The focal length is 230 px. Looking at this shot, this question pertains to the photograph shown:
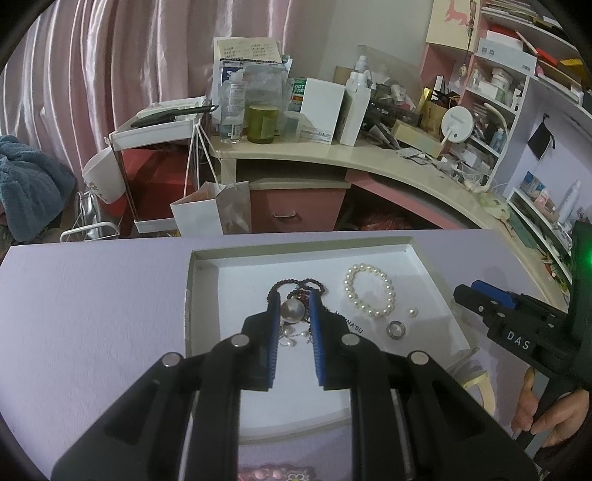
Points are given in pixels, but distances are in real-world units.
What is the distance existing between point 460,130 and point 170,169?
3.399 feet

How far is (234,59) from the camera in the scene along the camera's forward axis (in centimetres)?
46.0

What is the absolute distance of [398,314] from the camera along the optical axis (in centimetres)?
23.6

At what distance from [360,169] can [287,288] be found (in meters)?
0.459

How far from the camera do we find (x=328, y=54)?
678 mm

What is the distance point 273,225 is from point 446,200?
53.3cm

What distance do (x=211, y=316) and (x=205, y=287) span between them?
3.4 cm

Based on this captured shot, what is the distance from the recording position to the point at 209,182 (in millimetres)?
539

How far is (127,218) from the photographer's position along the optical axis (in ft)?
1.623

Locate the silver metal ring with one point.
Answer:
(396, 328)

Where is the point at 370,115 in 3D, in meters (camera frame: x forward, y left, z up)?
(0.758, -0.296, 0.494)

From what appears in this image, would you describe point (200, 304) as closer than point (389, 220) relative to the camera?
Yes

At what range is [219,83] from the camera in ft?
1.578

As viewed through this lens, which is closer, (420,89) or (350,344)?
(350,344)

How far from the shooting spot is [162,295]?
20.9 cm

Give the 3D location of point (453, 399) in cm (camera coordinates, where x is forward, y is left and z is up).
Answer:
(4.1, -4.6, -4.6)

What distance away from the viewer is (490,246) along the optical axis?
391mm

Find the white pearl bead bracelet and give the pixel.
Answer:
[370, 295]

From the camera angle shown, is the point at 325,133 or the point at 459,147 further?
the point at 459,147
